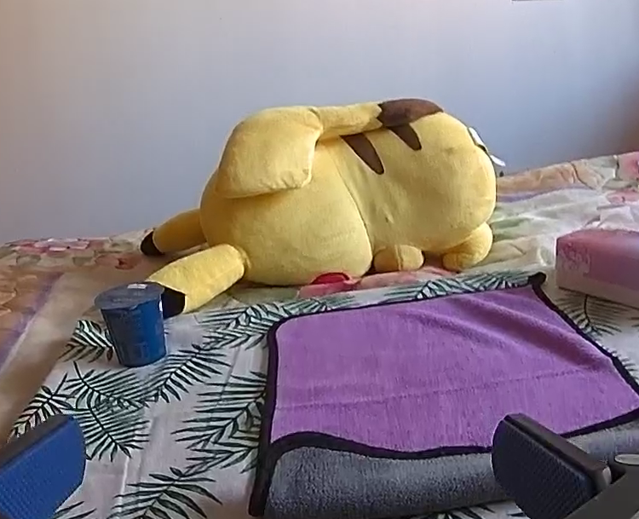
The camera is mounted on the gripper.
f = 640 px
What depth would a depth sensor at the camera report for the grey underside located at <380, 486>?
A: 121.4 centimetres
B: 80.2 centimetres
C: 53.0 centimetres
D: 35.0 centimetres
D
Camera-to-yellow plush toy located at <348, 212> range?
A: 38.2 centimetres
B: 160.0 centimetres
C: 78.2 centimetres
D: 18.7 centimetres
C
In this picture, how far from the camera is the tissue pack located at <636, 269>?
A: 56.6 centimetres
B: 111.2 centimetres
A
